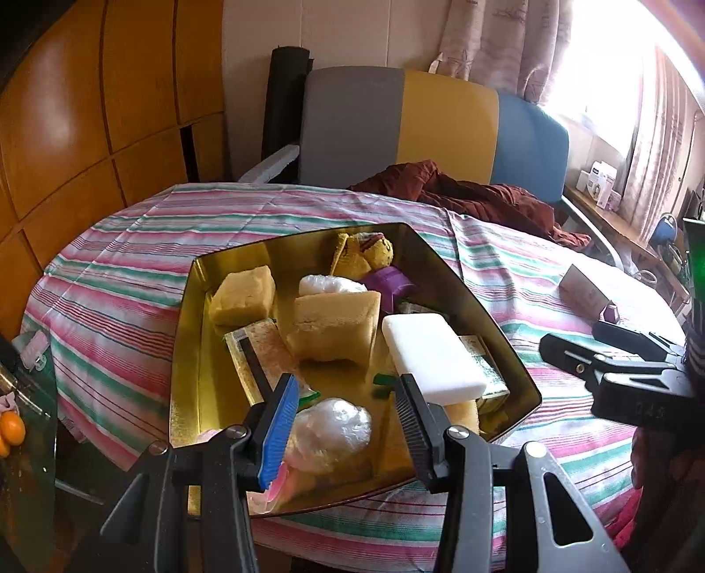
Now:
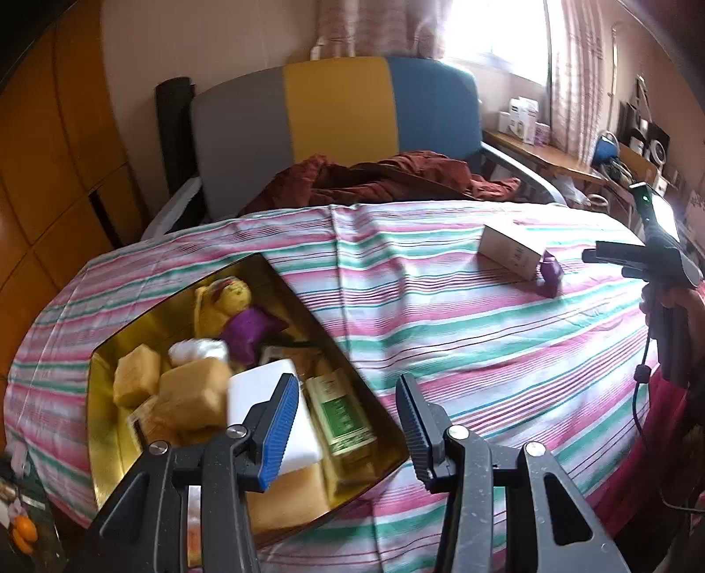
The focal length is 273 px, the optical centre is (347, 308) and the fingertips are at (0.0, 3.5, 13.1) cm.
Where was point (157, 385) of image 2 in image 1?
[271, 311]
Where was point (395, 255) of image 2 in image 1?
[503, 266]
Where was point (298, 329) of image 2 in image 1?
[435, 296]
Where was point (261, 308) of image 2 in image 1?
[400, 270]
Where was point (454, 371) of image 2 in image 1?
[545, 365]
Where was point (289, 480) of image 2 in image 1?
[451, 411]
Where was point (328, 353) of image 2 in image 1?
[460, 321]
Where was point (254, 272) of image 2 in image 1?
[397, 238]
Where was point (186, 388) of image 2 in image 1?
[343, 312]
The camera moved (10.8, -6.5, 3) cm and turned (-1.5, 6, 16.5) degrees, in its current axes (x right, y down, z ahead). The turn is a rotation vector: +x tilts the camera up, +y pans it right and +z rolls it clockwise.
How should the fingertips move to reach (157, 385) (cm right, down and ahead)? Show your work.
In image 1: (271, 311)
Lens distortion: too large to triangulate
Depth by eye ≈ 24.1 cm
Right of the camera ≈ -21.1 cm
Down from the camera ≈ 8.5 cm
Offset = (right, down, depth) - fingertips = (-21.1, 8.5, 24.1) - (0.0, 3.5, 13.1) = (-21.1, 5.0, 11.0) cm
Would the fingertips close on that exact spot? no
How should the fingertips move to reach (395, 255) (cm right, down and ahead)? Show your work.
In image 1: (503, 266)
Lens distortion: too large to triangulate
Depth by eye ≈ 35.8 cm
Right of the camera ≈ 6.5 cm
Down from the camera ≈ -7.1 cm
Offset = (right, down, depth) - fingertips = (6.5, -7.1, 35.8) - (0.0, 3.5, 13.1) = (6.5, -10.6, 22.7) cm
Would the fingertips close on that exact spot? no
